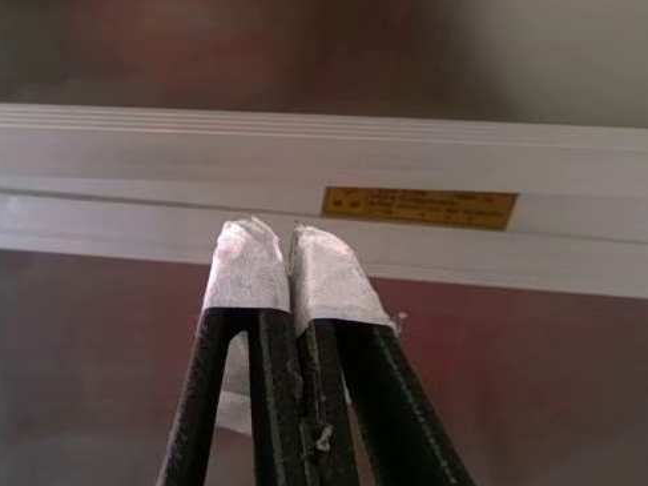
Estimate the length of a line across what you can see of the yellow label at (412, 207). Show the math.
Real size ≈ 8.8 cm
Edge pixels: (322, 204), (512, 212)
Size in pixels = √((512 − 322)² + (212 − 204)²) = 190 px
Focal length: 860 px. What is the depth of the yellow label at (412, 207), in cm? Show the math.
Depth = focal length × real size ÷ size in pixels = 860 × 8.8 ÷ 190 = 39.8 cm
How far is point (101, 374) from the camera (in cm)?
49.7
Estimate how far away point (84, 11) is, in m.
0.370
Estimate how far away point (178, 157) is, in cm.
39.2
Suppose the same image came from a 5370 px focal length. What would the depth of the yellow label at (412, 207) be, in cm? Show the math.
Depth = focal length × real size ÷ size in pixels = 5370 × 8.8 ÷ 190 = 248.7 cm
